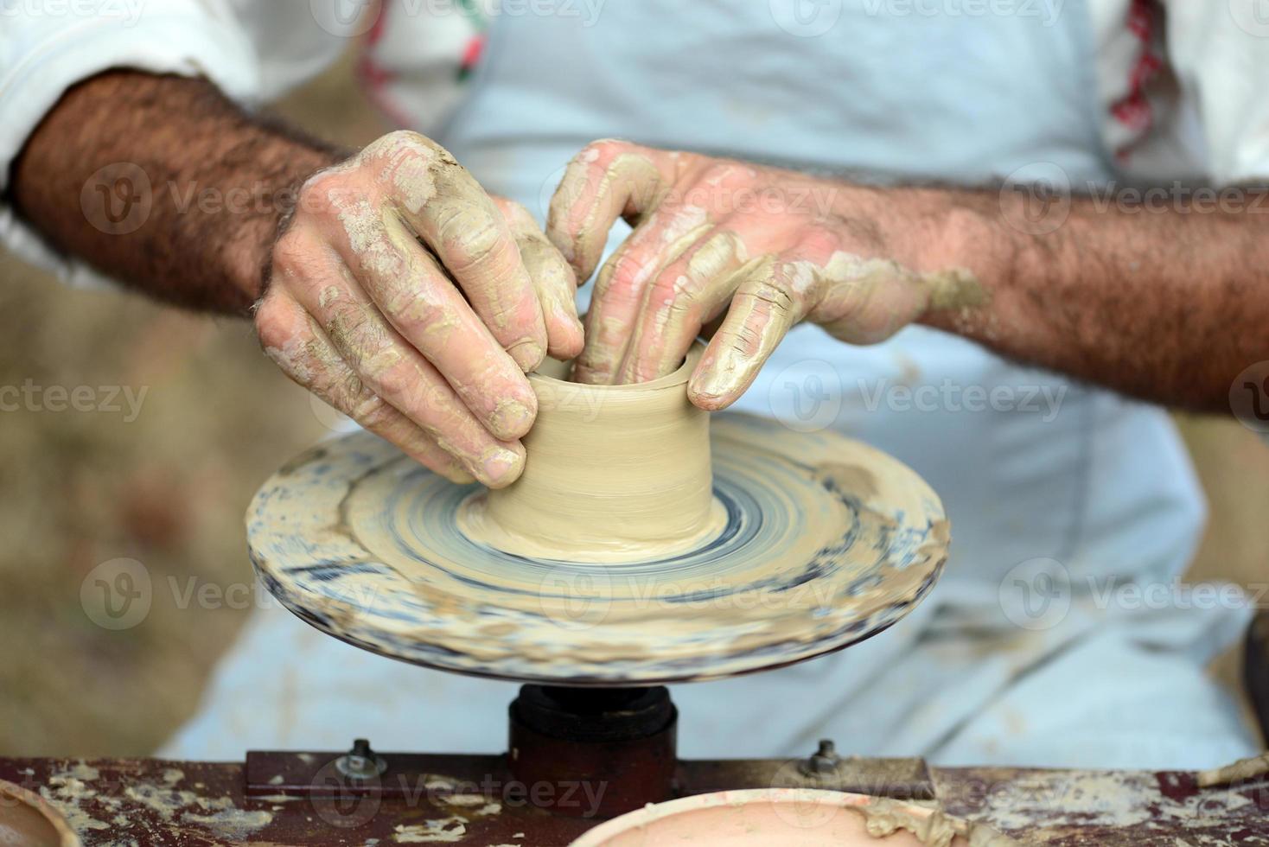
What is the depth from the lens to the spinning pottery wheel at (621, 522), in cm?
170.5
